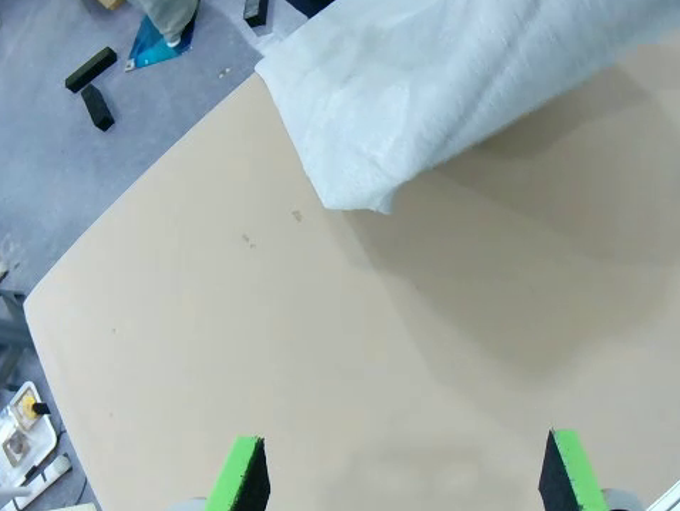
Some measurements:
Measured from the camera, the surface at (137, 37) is 2008 mm away.
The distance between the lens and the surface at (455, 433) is 387 mm.
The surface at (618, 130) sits 408 mm from the camera.
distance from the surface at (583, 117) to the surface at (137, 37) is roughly 2105 mm
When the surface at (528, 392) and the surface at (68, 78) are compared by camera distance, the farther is the surface at (68, 78).
